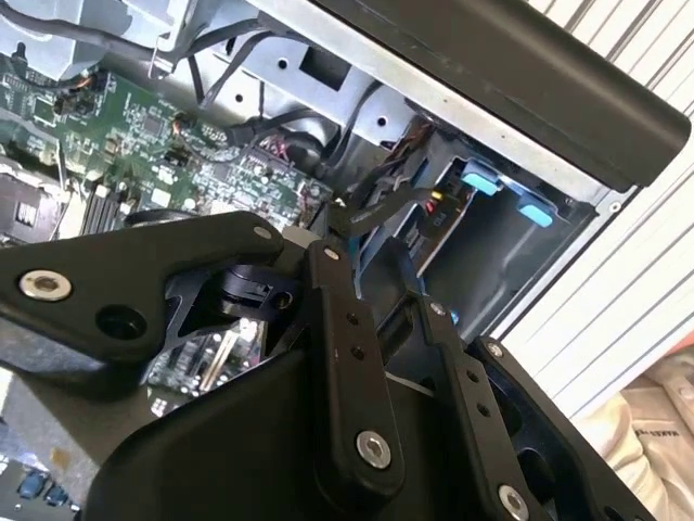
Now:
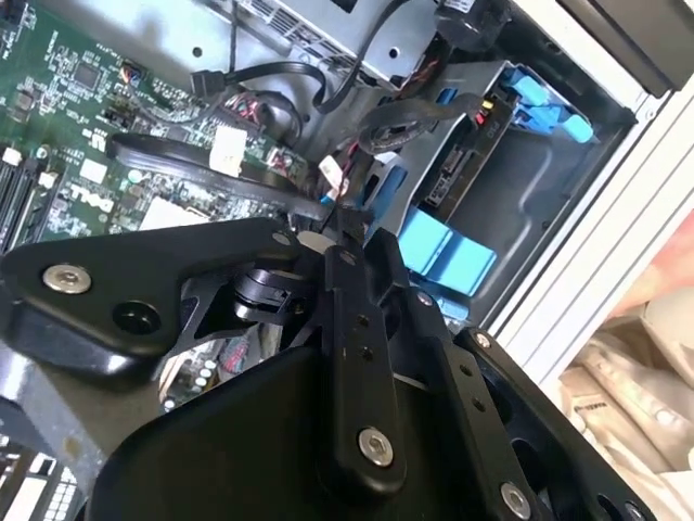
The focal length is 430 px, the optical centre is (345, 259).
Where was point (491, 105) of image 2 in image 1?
[440, 196]
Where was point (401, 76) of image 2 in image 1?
[390, 141]
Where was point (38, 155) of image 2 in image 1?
[120, 188]
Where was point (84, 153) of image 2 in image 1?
[153, 184]
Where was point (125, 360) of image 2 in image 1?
moved
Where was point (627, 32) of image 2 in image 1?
[573, 137]
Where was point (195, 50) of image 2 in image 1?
[237, 97]
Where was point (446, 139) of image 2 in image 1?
[407, 218]
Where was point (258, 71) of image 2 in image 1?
[285, 118]
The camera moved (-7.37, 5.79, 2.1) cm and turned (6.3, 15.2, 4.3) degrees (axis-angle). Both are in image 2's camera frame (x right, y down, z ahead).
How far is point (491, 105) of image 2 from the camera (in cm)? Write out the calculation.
In image 1: (440, 196)
Lens distortion: small
Corrected for the turn = (440, 196) rotated by (-6.3, -15.2, -4.3) degrees = (321, 242)
Disparity in x = 321 - 491 = -170 px
Pixels from centre = 321 - 345 = -24 px
Depth = (focal length * move right - pixels from centre * move ahead) / disparity = (430 * (-7.37) - (-24) * 2.1) / (-170) = (-3169.1 - (-50.4)) / (-170) = -3118.7 / (-170) = 18.3 cm
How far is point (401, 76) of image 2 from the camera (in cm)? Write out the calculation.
In image 1: (390, 141)
Lens distortion: small
Corrected for the turn = (390, 141) rotated by (-6.3, -15.2, -4.3) degrees = (268, 191)
Disparity in x = 268 - 401 = -133 px
Pixels from centre = 268 - 345 = -77 px
Depth = (focal length * move right - pixels from centre * move ahead) / disparity = (430 * (-7.37) - (-77) * 2.1) / (-133) = (-3169.1 - (-161.7)) / (-133) = -3007.4 / (-133) = 22.6 cm
